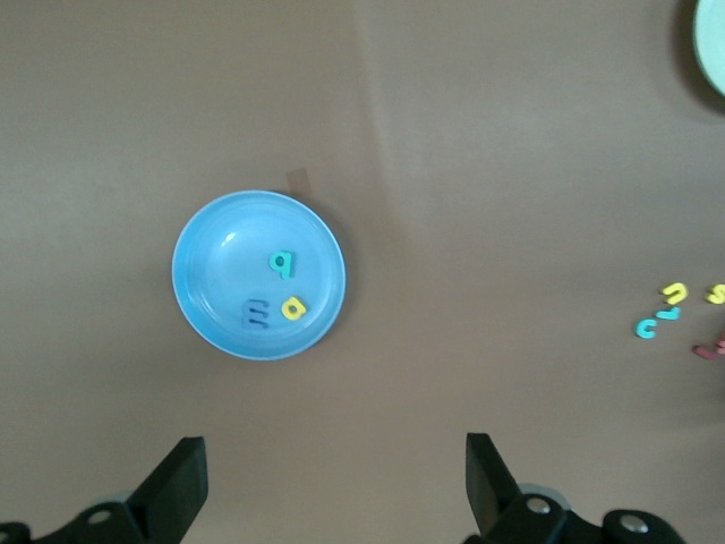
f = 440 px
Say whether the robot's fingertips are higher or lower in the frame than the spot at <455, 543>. higher
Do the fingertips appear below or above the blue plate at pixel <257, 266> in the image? below
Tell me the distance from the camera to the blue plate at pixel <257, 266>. 52.0 centimeters
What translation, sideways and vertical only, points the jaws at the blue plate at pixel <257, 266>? 11.9 centimeters left; 4.3 centimeters up
